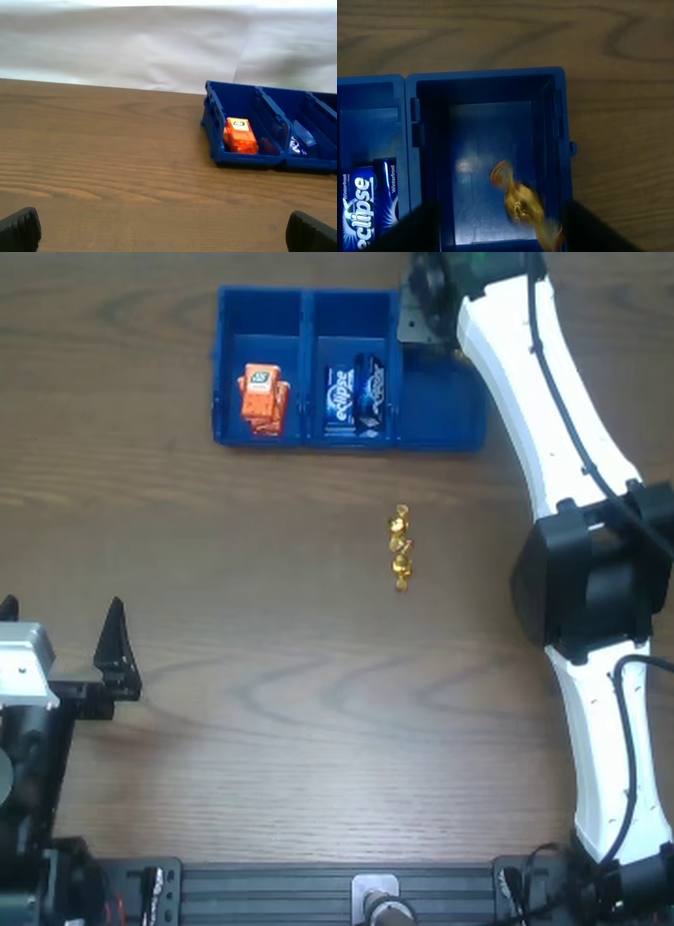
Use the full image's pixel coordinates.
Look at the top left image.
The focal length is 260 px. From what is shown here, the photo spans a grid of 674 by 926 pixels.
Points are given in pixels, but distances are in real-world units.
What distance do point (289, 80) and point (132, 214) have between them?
50.8 centimetres

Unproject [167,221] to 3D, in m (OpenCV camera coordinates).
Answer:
(-0.001, 0.114, 0.301)

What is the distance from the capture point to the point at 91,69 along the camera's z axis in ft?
1.95

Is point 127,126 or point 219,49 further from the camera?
point 219,49

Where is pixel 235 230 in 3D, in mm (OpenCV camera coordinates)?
(79, 124, 302)

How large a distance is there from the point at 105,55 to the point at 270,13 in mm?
364

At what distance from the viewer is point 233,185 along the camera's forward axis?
369 millimetres

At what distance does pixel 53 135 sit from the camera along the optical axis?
1.378 feet

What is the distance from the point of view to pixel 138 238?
10.89 inches

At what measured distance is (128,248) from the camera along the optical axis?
0.868 ft

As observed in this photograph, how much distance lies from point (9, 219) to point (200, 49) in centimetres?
54.3

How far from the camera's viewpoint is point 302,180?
1.296 feet

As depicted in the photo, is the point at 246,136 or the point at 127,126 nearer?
the point at 246,136

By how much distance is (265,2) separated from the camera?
20.74 inches

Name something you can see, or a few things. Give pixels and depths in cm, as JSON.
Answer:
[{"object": "tray", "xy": [321, 165], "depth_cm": 39.3}]

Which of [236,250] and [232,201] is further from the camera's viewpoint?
[232,201]

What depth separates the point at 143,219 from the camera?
0.30 metres
